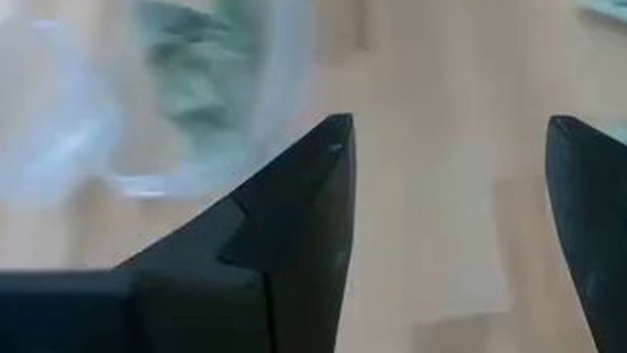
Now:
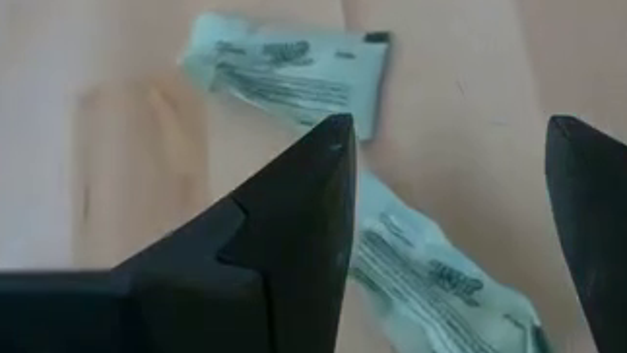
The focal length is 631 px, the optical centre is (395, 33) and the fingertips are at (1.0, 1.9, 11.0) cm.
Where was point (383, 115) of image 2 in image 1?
out of view
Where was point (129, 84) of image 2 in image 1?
[533, 176]
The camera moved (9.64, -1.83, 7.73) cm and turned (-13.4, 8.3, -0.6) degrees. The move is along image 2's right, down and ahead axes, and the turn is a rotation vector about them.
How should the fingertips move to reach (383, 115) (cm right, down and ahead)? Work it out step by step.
Same point in image 1: out of view, so can't triangulate
Depth by eye ≈ 16.4 cm
Right of the camera = (x − centre x) × depth / focal length = (383 − 395) × 16.4 / 631 = -0.3 cm
Down from the camera = (y − centre y) × depth / focal length = (115 − 33) × 16.4 / 631 = 2.1 cm
Offset = (right, down, depth) − fingertips = (-0.3, 2.1, 16.4) − (1.0, 1.9, 11.0) = (-1.3, 0.2, 5.4) cm
Is that point where the fingertips would close? no
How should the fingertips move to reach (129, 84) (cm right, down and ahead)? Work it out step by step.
Same point in image 1: (533, 176)
Lens distortion: small
With the camera's turn undone = (533, 176) rotated by (13.4, -8.3, 0.6) degrees = (436, 25)
Shift in x = 436 − 129 = 307 px
Pixels from centre = 436 − 395 = 41 px
Depth = (focal length × move right − pixels from centre × move ahead) / shift = (631 × 9.64 − 41 × 7.73) / 307 = (6082.84 − 316.93) / 307 = 5765.91 / 307 = 18.8 cm
Right of the camera = (x − centre x) × depth / focal length = (129 − 395) × 18.8 / 631 = -7.9 cm
Down from the camera = (y − centre y) × depth / focal length = (84 − 33) × 18.8 / 631 = 1.5 cm
Offset = (right, down, depth) − fingertips = (-7.9, 1.5, 18.8) − (1.0, 1.9, 11.0) = (-8.9, -0.4, 7.8) cm
Is that point where the fingertips would close? no
